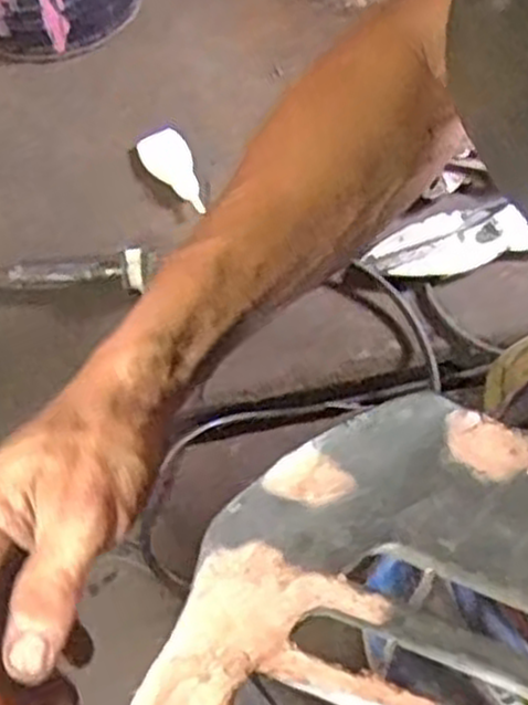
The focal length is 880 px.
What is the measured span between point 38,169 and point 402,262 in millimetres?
268

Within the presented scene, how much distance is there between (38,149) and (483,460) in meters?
0.476

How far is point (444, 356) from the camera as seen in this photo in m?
0.595

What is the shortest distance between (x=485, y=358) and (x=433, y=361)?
1.64 inches

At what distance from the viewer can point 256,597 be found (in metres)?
0.286

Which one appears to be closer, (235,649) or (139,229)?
(235,649)

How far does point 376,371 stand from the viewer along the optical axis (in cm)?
58.7

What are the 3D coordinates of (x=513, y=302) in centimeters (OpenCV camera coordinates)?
(16.6, -3.4, 61.0)

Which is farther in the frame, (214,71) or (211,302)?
(214,71)

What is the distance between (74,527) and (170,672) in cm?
5.9

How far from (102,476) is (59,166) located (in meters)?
0.373

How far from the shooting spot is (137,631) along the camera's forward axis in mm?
504

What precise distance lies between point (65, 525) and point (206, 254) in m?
0.129

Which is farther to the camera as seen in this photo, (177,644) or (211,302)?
(211,302)

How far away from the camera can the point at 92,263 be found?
56.9 cm

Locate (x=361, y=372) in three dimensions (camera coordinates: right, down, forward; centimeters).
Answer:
(6.3, 1.3, 58.6)

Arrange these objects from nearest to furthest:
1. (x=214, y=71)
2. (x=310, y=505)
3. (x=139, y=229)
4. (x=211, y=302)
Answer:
(x=310, y=505) < (x=211, y=302) < (x=139, y=229) < (x=214, y=71)

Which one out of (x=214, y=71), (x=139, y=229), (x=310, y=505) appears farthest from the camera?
(x=214, y=71)

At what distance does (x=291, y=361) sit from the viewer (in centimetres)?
57.7

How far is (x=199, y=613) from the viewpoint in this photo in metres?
0.287

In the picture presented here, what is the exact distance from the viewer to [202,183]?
0.622 meters

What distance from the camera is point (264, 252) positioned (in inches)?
15.09

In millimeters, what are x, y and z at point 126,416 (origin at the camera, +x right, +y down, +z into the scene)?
(-53, 24, 336)
